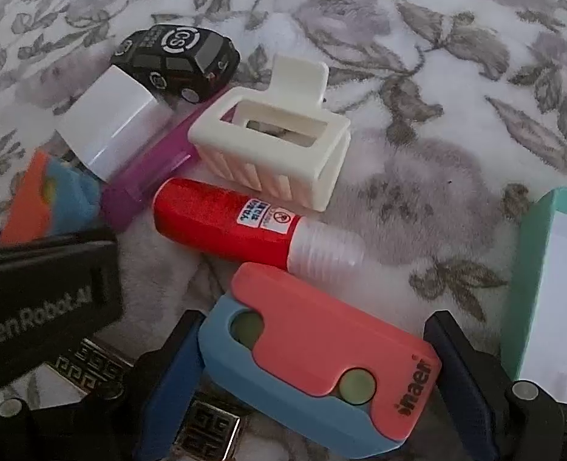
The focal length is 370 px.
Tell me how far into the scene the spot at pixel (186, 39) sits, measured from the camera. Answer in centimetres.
15.3 cm from the camera.
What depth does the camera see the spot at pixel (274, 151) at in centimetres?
12.2 cm.
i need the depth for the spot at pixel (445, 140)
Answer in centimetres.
The spot at pixel (445, 140) sits about 14.5 cm away.
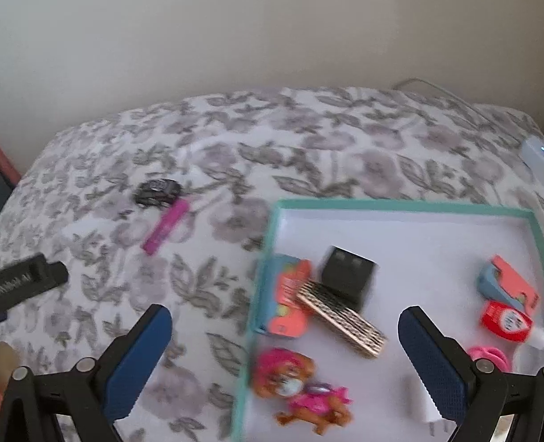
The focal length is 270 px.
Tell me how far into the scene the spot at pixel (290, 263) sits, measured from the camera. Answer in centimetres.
23.0 cm from the camera.
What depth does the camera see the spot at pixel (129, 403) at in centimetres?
6.5 cm.
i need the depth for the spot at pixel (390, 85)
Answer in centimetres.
The spot at pixel (390, 85) sits about 42.1 cm away.
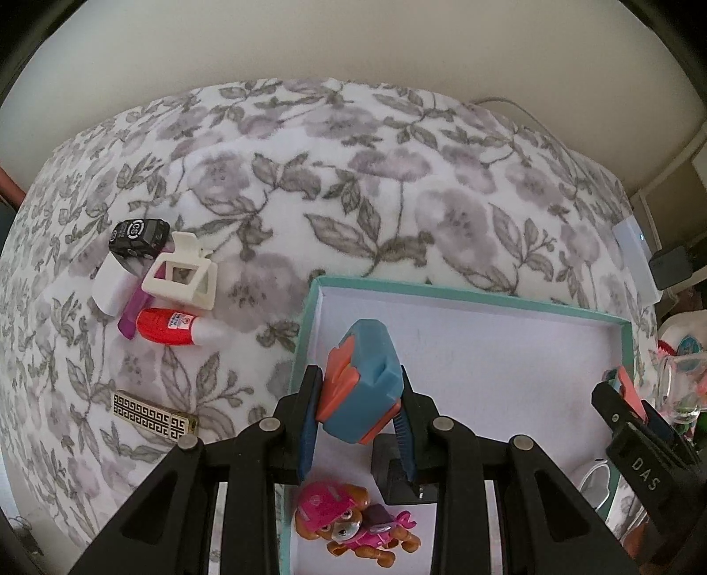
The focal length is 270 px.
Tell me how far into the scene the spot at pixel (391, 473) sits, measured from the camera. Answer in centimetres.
10.6 cm from the camera.
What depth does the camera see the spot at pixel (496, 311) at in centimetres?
17.6 cm.
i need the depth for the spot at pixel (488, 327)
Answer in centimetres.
The spot at pixel (488, 327) sits about 17.7 cm away.
